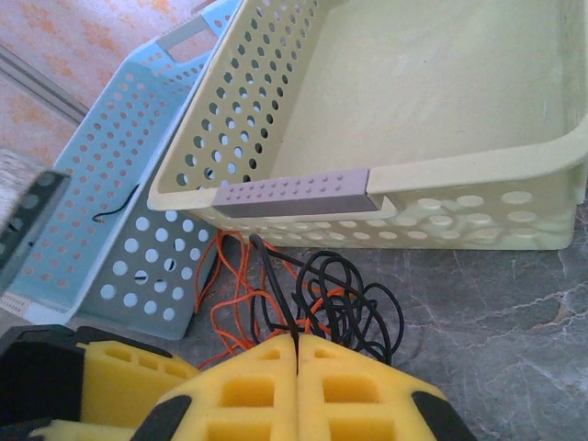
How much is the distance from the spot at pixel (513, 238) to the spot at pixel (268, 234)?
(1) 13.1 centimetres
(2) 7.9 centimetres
1
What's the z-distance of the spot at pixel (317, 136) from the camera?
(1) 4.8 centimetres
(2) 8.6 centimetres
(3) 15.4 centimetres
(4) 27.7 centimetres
4
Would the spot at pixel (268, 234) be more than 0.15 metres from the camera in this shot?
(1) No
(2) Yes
2
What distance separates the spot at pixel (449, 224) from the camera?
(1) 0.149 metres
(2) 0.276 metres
1
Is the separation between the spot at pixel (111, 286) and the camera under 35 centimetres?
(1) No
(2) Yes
2
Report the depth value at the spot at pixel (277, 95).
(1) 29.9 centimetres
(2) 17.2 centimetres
1
